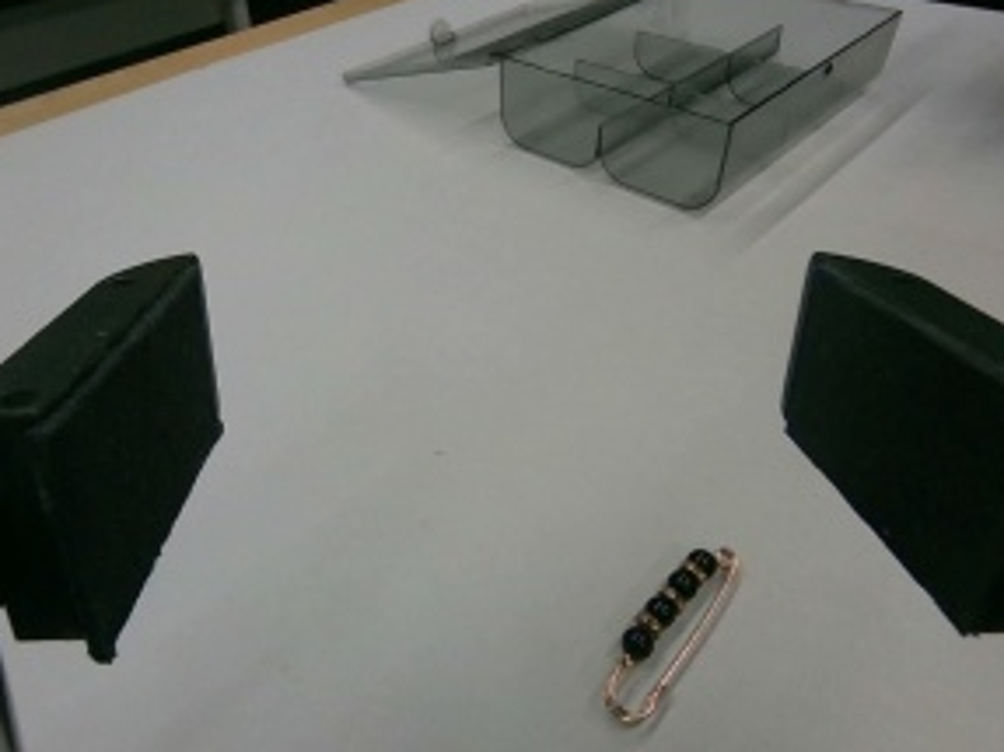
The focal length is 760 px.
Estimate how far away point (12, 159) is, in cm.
41.1
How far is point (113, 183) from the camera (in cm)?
38.5
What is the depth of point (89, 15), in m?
1.67
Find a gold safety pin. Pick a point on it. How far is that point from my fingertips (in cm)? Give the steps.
Where the fingertips would meet: at (481, 299), depth ≈ 10.8 cm
Gold safety pin: at (701, 568), depth ≈ 19.5 cm
Ahead = object depth − fingertip depth = 19.5 − 10.8 = 8.7 cm
Right of the fingertips ≈ 6.0 cm
Down from the fingertips ≈ 6.5 cm
Total distance = √(ahead² + right² + down²) = √(8.7² + 6.0² + 6.5²) = 12.4 cm
